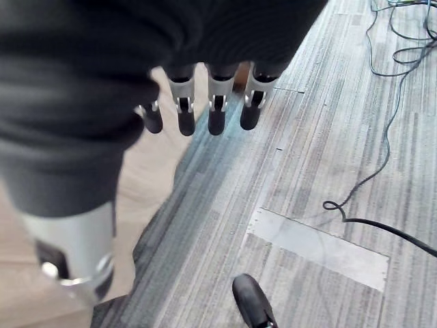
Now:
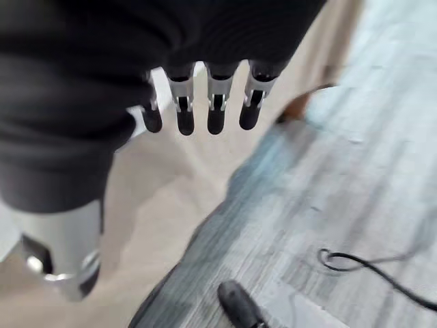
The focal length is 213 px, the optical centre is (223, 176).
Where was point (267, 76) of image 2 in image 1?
on the gripper
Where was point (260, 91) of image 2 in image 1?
on the gripper
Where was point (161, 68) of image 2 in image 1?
on the gripper
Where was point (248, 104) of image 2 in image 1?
on the gripper
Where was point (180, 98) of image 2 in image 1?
on the gripper
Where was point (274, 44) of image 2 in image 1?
on the gripper
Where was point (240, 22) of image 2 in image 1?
on the gripper
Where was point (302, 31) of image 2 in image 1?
on the gripper
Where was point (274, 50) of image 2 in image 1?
on the gripper
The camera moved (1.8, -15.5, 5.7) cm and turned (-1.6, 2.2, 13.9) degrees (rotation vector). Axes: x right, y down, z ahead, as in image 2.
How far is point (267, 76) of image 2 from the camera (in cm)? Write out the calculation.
Same point in image 1: it moves with the camera, so can't triangulate
Depth ≈ 13.5 cm
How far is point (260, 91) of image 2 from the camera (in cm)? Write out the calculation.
Same point in image 1: it moves with the camera, so can't triangulate
Depth ≈ 15.1 cm
